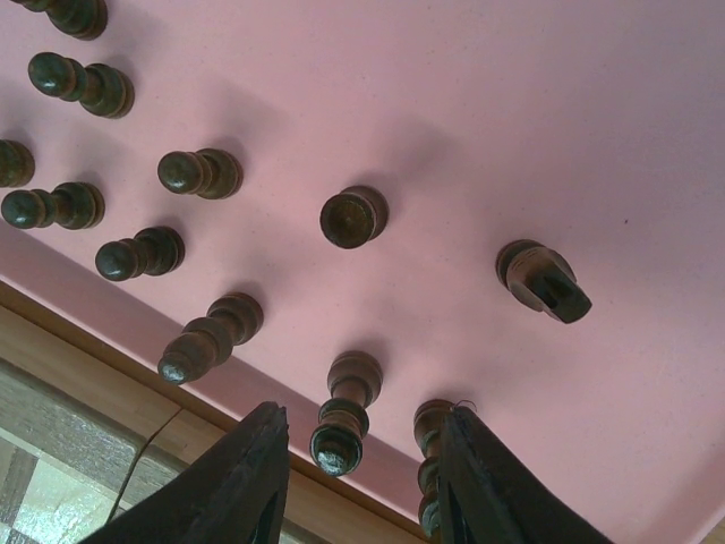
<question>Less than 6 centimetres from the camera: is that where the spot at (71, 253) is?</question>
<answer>no</answer>
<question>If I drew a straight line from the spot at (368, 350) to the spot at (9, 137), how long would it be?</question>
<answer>13.8 centimetres</answer>
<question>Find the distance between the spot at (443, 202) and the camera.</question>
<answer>13.2 centimetres</answer>
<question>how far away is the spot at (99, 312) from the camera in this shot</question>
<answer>14.5 centimetres</answer>
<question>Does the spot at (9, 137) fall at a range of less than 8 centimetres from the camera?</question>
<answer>no</answer>
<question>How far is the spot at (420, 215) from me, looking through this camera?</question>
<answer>13.4 centimetres</answer>
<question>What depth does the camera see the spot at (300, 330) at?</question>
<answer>14.6 centimetres</answer>
